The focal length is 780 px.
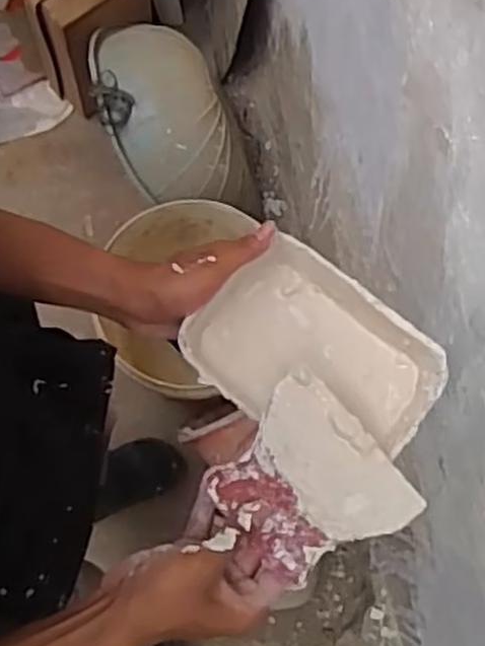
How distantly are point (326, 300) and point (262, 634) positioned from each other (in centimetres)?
110.8

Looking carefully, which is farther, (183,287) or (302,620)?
(302,620)

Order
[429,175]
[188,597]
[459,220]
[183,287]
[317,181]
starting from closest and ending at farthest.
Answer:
[188,597] < [183,287] < [459,220] < [429,175] < [317,181]

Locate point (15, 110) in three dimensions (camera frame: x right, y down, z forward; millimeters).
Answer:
(-502, -471, 1722)

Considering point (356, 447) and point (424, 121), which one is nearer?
point (356, 447)

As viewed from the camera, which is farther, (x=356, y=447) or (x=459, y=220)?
(x=459, y=220)

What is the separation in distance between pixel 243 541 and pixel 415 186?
0.51 meters

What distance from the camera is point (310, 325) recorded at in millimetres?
595

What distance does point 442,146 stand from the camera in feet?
2.47

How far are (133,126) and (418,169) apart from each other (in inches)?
25.13

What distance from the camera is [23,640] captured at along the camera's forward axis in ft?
1.55

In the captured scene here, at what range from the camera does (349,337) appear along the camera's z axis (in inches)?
23.16

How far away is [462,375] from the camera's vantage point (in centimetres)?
80.2

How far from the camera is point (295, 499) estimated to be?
0.52 metres

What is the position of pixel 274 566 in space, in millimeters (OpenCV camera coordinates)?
(21, 160, 515)

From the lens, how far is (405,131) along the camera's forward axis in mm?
872

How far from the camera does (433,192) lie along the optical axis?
0.79 metres

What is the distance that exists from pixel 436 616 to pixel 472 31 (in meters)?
0.80

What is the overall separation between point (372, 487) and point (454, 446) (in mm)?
395

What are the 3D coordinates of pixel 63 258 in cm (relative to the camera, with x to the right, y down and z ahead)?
(-12.5, -4.5, 54.3)

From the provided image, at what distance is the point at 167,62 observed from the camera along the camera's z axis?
1.37 metres

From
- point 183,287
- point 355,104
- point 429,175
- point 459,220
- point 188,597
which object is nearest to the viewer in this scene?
point 188,597

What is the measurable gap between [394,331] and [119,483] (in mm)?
1016
